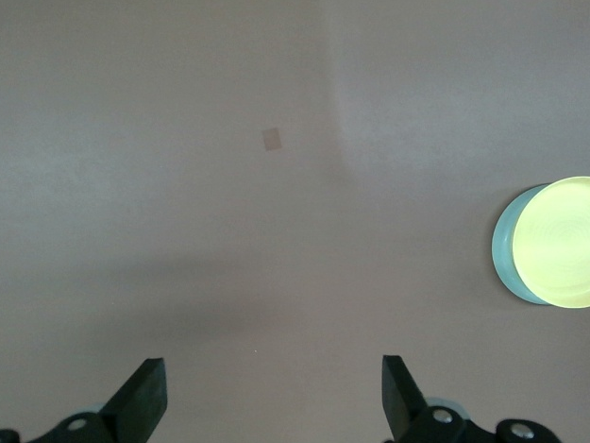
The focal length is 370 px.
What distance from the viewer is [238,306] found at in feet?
1.817

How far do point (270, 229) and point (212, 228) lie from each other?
8.5 cm

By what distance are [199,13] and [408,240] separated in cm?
44.3

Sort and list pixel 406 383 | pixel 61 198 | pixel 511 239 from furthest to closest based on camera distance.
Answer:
pixel 61 198
pixel 511 239
pixel 406 383

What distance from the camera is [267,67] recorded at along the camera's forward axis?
52.3 cm

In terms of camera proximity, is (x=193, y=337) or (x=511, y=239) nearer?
(x=511, y=239)

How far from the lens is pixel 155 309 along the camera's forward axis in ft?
1.826

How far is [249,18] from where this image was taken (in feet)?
1.697

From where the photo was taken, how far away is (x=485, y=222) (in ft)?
1.767

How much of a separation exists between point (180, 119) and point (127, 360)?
1.235 feet

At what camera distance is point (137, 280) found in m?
0.553

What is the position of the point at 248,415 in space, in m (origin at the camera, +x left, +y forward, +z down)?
(0.073, 0.569, 0.304)

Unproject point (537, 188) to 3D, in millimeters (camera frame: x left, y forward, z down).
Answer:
(-351, 523, -48)

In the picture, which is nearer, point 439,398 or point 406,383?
point 406,383

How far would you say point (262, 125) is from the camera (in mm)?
530

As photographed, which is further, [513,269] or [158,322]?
[158,322]

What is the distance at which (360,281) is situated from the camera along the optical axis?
0.548 metres

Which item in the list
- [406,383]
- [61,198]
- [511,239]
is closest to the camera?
[406,383]

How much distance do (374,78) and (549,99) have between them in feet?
0.839

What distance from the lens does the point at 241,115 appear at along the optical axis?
0.529m

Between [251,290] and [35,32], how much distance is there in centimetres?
48.2

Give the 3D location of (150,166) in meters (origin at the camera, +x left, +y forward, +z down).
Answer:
(0.212, 0.537, -0.080)
